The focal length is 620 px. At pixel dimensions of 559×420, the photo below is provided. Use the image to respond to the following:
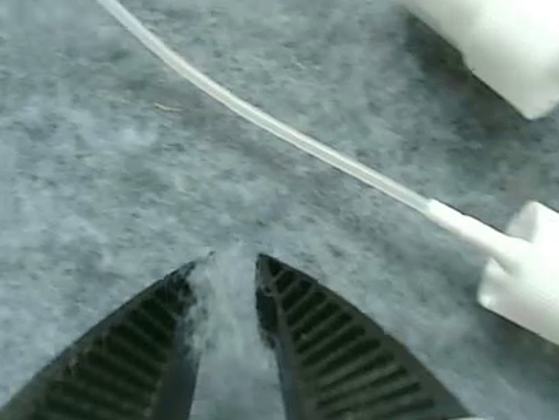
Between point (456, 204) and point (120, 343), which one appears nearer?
point (120, 343)

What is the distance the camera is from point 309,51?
0.468 ft

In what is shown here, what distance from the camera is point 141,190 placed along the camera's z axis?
14.4 centimetres

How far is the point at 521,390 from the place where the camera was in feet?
0.445

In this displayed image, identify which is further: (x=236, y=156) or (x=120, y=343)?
(x=236, y=156)

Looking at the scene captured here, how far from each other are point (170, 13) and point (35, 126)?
1.67 inches

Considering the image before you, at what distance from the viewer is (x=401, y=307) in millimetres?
139

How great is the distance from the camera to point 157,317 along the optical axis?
114mm

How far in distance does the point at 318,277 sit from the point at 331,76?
4.6 cm

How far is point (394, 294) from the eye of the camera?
0.455 feet

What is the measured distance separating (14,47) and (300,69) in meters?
0.070

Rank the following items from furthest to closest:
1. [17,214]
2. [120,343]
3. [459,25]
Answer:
[17,214] → [459,25] → [120,343]

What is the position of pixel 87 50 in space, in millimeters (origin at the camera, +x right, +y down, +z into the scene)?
(-46, -38, 147)

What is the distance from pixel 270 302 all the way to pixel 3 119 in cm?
8.2

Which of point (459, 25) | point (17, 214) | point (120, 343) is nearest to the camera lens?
point (120, 343)

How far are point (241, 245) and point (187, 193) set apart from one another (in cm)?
1.7

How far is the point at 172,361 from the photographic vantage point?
0.339ft

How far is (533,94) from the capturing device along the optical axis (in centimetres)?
12.0

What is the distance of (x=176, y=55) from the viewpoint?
0.465 feet

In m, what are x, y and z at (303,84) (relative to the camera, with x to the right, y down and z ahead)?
(0.006, -0.029, 0.142)

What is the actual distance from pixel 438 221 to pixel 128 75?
7.8 centimetres

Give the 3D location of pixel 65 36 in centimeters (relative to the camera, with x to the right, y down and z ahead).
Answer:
(-5.2, -4.2, 14.7)

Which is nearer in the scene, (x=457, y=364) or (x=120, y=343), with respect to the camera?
(x=120, y=343)
